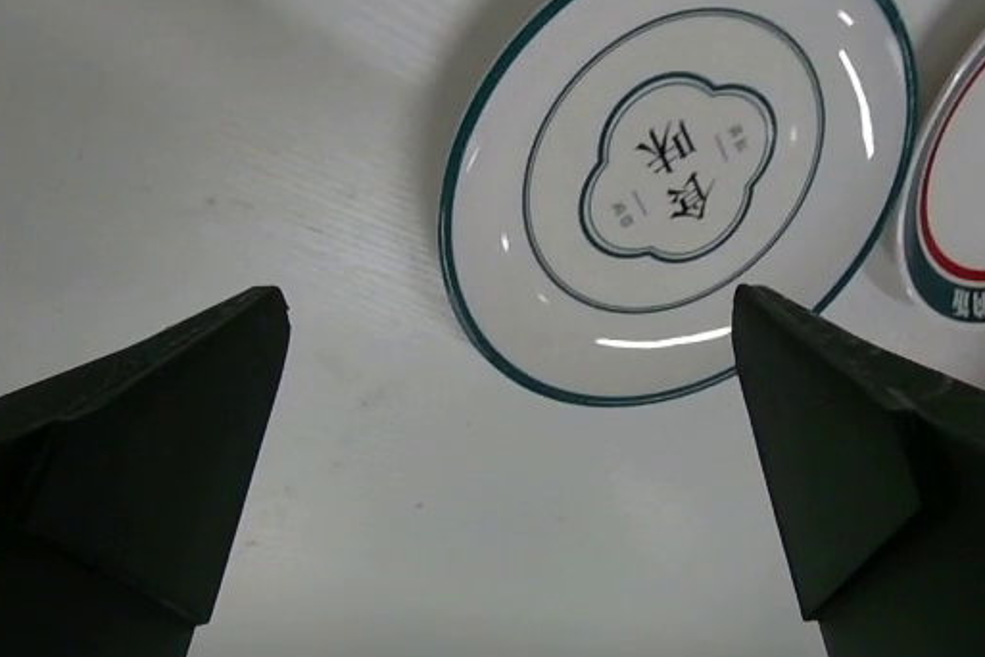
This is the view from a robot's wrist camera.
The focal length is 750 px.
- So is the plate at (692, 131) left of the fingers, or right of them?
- My answer: right.
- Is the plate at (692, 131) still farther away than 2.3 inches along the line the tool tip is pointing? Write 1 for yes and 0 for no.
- 1
